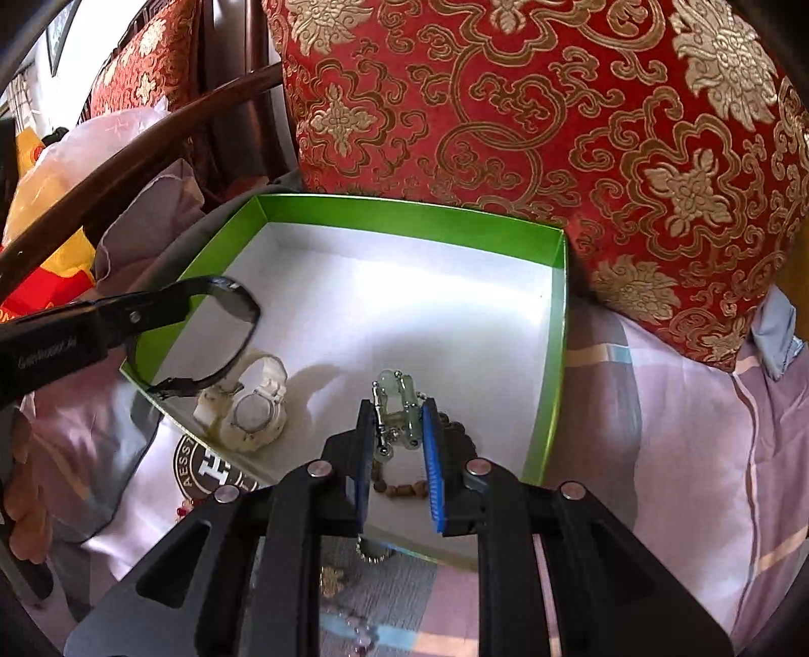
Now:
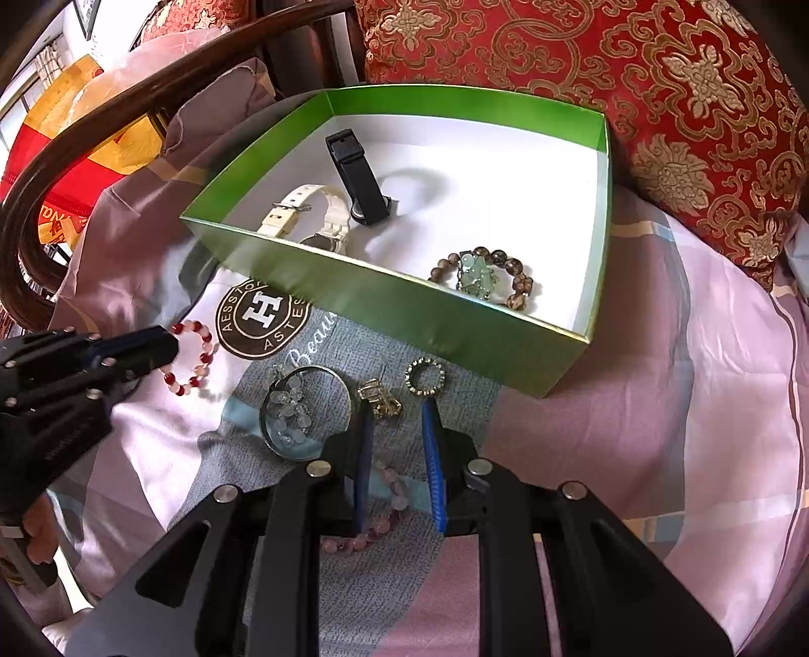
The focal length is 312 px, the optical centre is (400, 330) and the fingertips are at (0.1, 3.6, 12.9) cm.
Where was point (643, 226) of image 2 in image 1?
[598, 351]
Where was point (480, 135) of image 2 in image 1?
[421, 253]
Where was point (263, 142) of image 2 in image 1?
[191, 274]
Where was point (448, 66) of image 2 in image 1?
[385, 177]
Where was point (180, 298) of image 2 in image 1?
[136, 436]
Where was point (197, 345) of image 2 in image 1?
[161, 493]
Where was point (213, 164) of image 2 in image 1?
[145, 299]
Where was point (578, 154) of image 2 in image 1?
[531, 272]
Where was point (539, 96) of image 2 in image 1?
[490, 212]
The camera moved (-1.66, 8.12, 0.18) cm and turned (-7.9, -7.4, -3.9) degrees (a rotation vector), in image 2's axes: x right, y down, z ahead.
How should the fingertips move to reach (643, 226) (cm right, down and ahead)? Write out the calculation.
Match in image 1: (598, 351)
Lens distortion: too large to triangulate
Depth ~ 17.8 cm
Right of the camera ~ 19.1 cm
Down from the camera ~ -8.1 cm
Offset = (right, down, depth) - fingertips = (19.1, -8.1, 17.8) - (0.1, 3.6, 12.9) = (19.0, -11.7, 4.9) cm
Is that point where the fingertips would close? no
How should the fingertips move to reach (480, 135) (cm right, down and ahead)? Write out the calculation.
Match in image 1: (421, 253)
Lens distortion: too large to triangulate
Depth ~ 23.5 cm
Right of the camera ~ 7.2 cm
Down from the camera ~ -17.6 cm
Offset = (right, down, depth) - fingertips = (7.2, -17.6, 23.5) - (0.1, 3.6, 12.9) = (7.1, -21.2, 10.6) cm
Is that point where the fingertips would close? no
